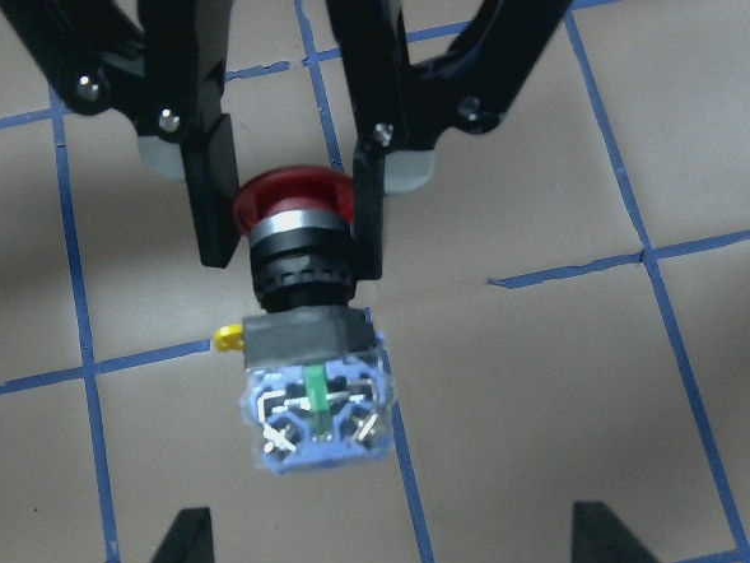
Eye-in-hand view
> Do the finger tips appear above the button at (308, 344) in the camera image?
no
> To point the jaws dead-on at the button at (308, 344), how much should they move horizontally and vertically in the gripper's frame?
left by 0.9 inches, up by 1.8 inches
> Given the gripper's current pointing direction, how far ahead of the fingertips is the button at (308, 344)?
around 0.6 inches
